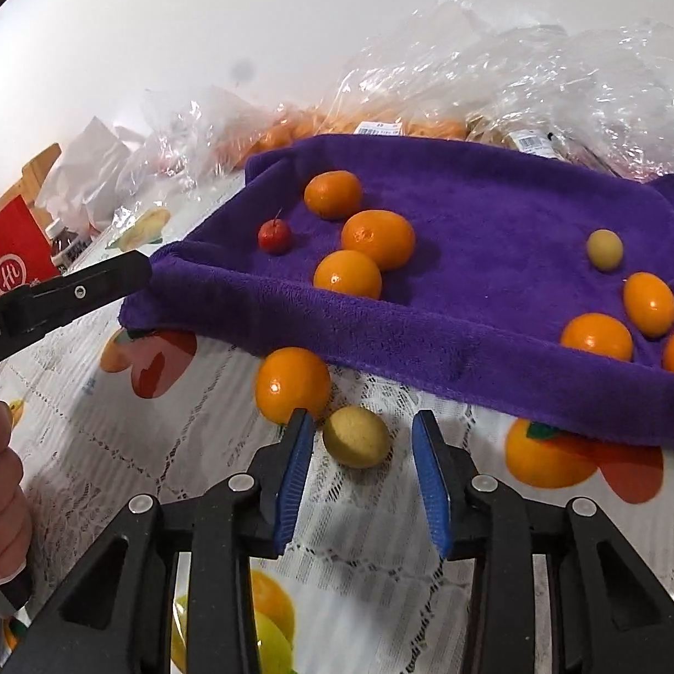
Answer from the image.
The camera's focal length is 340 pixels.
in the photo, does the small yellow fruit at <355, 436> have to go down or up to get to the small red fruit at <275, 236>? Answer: up
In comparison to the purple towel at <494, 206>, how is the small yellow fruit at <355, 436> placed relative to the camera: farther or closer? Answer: closer
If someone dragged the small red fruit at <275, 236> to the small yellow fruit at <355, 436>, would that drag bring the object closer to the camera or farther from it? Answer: closer
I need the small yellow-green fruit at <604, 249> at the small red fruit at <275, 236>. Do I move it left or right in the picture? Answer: left
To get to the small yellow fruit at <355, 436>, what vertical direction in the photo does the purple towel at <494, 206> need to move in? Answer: down
